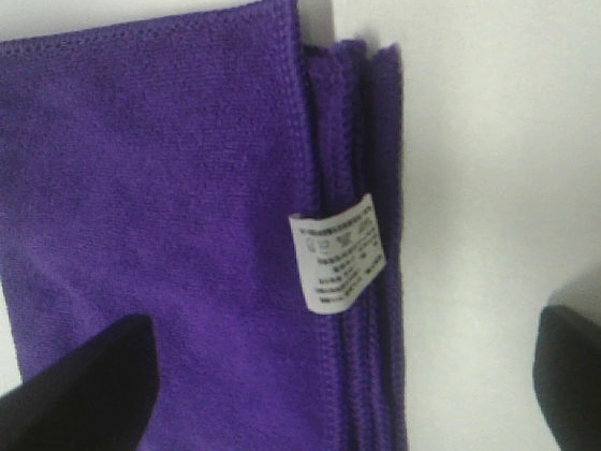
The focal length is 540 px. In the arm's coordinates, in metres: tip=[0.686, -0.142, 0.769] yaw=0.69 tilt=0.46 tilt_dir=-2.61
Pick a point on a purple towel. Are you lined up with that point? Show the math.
Purple towel: at (165, 142)
Where the gripper would land: (364, 326)
Offset right in the picture: about -0.058 m
Offset up in the picture: about 0.039 m
Picture right, in the arm's axes = (cos(yaw), sin(yaw)) = (cos(0.69), sin(0.69)) = (0.771, 0.637)
Picture up, in the arm's axes = (-sin(yaw), cos(yaw)) = (-0.637, 0.771)
Move = offset right * picture right + offset up * picture up = -0.058 * (0.771, 0.637) + 0.039 * (-0.637, 0.771) = (-0.070, -0.007) m
Goal = tip + move = (0.686, -0.142) + (-0.070, -0.007) = (0.616, -0.149) m
Length of the move = sqrt((-0.070)^2 + (-0.007)^2) = 0.070 m
Lined up (within 0.02 m)? 0.070 >= 0.02, so no
